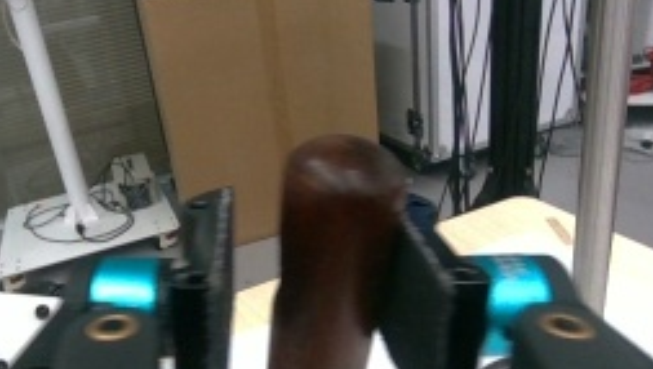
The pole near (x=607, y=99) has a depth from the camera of 0.30 metres.
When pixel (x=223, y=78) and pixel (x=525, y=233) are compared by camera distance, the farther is pixel (x=223, y=78).
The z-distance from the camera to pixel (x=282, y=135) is 1.90 metres.
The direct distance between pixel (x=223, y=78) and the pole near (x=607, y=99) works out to 1.54 metres.
